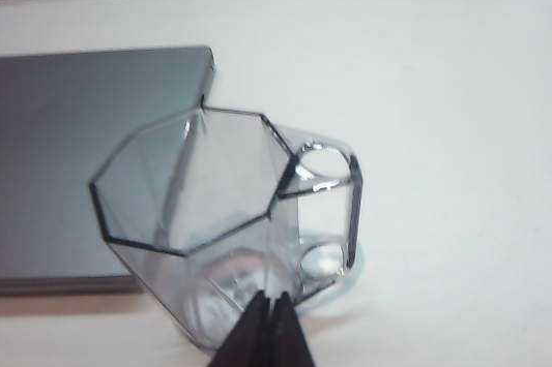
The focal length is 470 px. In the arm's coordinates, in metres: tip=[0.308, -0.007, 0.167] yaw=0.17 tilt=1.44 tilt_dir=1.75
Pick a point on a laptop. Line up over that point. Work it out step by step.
Laptop: pixel (57, 113)
Going straight down, the gripper lands: below the image
Gap right in the image ≈ -0.200 m
Gap up in the image ≈ 0.228 m
Image right, in the arm's axes = (cos(yaw), sin(yaw)) = (cos(0.17), sin(0.17)) = (0.986, 0.169)
Image up, in the arm's axes = (-sin(yaw), cos(yaw)) = (-0.169, 0.986)
Move = gap right × image right + gap up × image up = -0.200 × (0.986, 0.169) + 0.228 × (-0.169, 0.986) = (-0.236, 0.191) m
Target = tip + move = (0.308, -0.007) + (-0.236, 0.191) = (0.072, 0.184) m
Distance to move = √((-0.236)² + 0.191²) = 0.304 m
Lined up to begin with (within 0.02 m)? 0.304 ≥ 0.02, so no
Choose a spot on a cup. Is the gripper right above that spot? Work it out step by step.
Cup: pixel (281, 195)
Going straight down, the gripper lands: below the image
Gap right in the image ≈ -0.009 m
Gap up in the image ≈ 0.071 m
Image right, in the arm's axes = (cos(yaw), sin(yaw)) = (cos(0.17), sin(0.17)) = (0.986, 0.169)
Image up, in the arm's axes = (-sin(yaw), cos(yaw)) = (-0.169, 0.986)
Move = gap right × image right + gap up × image up = -0.009 × (0.986, 0.169) + 0.071 × (-0.169, 0.986) = (-0.021, 0.068) m
Target = tip + move = (0.308, -0.007) + (-0.021, 0.068) = (0.287, 0.061) m
Distance to move = √((-0.021)² + 0.068²) = 0.071 m
Lined up (within 0.02 m)? 0.071 ≥ 0.02, so no
